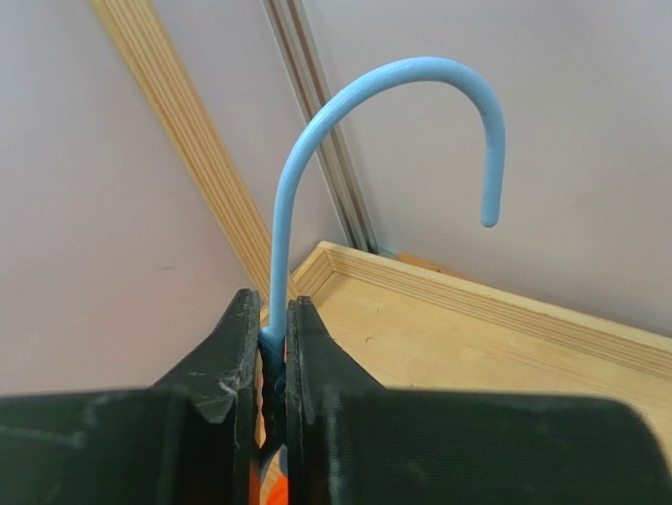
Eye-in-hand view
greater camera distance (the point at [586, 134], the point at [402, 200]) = the point at [402, 200]
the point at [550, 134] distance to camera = 49.9 centimeters
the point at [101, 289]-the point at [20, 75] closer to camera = the point at [20, 75]
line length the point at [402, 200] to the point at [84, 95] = 41.4 centimeters
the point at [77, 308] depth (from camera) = 54.8 centimeters
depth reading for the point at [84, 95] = 48.7 centimeters
